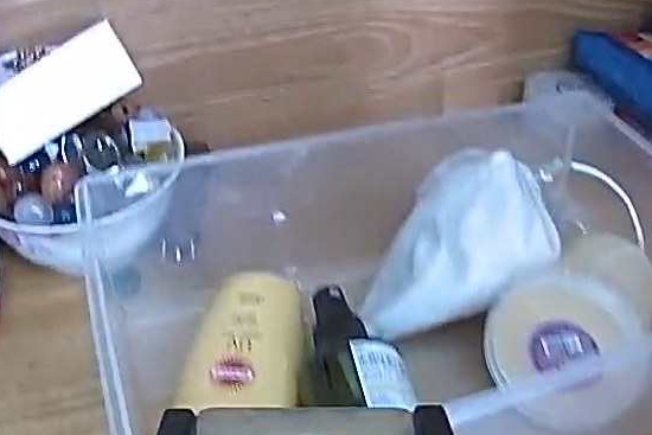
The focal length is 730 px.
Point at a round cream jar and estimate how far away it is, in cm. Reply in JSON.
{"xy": [563, 338], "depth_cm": 26.2}
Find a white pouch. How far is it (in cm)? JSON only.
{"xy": [467, 226], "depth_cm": 27.4}
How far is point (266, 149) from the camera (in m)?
0.312
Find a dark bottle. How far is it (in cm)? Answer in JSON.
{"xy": [351, 352], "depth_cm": 26.0}
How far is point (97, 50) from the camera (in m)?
0.302
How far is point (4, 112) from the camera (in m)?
0.299
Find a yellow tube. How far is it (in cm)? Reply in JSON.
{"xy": [245, 338], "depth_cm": 28.6}
